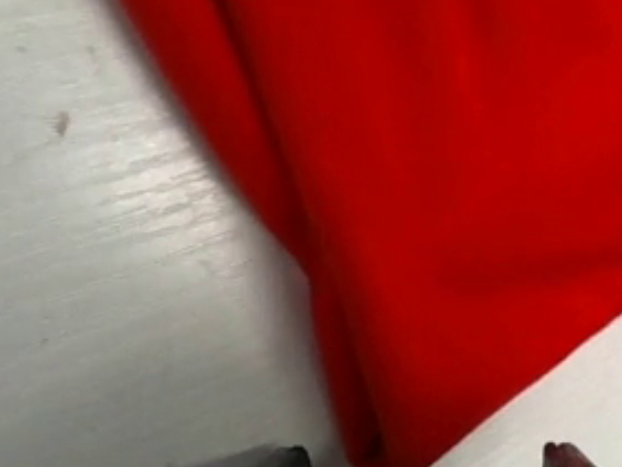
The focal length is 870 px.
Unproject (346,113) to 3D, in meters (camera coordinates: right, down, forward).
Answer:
(0.006, -0.018, 0.131)

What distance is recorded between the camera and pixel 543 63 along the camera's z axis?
0.478 ft

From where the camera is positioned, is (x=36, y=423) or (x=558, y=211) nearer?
(x=36, y=423)

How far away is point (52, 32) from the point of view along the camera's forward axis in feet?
0.390

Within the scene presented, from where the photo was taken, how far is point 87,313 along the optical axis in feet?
0.418

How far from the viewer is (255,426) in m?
0.143

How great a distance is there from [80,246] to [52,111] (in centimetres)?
1.8

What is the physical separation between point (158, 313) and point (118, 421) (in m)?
0.017

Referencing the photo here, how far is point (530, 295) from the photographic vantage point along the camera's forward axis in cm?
15.5

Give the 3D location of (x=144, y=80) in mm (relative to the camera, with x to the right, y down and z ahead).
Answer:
(-22, -20, 125)

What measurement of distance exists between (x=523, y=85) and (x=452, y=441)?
0.065 m

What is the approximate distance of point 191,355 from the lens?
0.445 ft

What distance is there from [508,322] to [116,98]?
76 mm

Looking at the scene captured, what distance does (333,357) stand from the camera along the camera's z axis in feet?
0.475

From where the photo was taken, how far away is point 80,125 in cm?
12.2

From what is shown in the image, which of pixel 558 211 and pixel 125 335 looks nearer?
pixel 125 335

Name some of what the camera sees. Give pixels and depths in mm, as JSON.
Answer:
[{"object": "red t-shirt", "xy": [592, 85], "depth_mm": 151}]
